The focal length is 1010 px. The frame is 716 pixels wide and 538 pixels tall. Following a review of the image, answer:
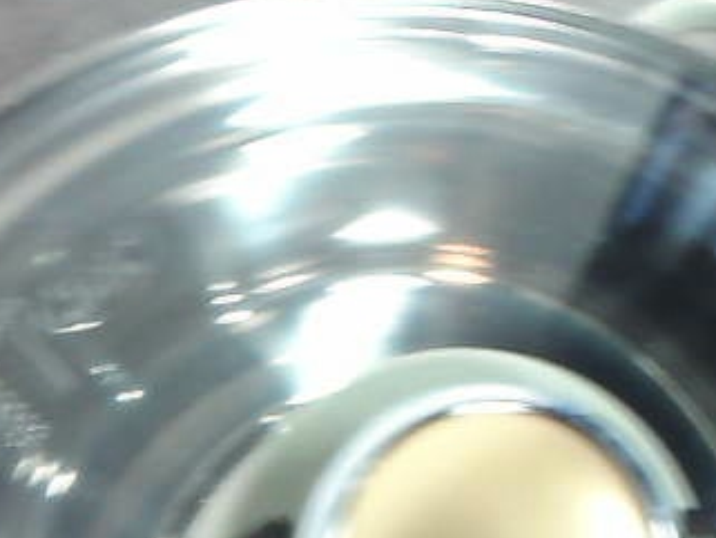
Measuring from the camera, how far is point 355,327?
0.24 metres

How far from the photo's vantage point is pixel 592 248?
229 millimetres

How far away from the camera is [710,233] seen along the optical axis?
0.21m

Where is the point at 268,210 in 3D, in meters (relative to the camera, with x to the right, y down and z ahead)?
(-0.019, -0.012, 0.224)

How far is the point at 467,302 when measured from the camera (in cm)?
23.6

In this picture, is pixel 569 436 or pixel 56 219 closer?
pixel 569 436

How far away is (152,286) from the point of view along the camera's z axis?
0.22m

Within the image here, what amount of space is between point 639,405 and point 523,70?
0.08 metres

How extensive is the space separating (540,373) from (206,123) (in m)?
0.10

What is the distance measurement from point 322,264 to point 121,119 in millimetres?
53

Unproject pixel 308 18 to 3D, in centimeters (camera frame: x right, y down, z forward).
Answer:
(-0.9, -5.0, 21.2)

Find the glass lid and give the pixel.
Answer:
[420,253]

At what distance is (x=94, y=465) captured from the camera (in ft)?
0.74

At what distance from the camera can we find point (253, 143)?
0.712 ft

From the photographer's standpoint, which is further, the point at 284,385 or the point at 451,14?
the point at 284,385

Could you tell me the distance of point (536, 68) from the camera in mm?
214

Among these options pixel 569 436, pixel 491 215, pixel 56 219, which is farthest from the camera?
pixel 491 215
